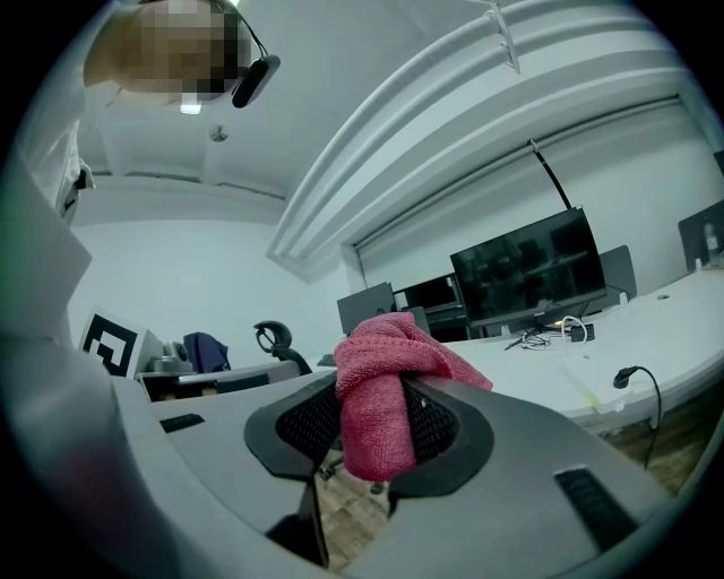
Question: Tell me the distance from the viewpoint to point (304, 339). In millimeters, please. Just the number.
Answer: 1934

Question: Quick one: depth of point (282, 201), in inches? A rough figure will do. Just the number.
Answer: 87

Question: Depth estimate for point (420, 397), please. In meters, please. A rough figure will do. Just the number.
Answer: 0.07

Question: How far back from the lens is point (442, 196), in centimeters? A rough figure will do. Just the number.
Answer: 109

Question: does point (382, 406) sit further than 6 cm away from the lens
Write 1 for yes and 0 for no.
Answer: 1

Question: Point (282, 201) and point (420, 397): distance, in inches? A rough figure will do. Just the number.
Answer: 112

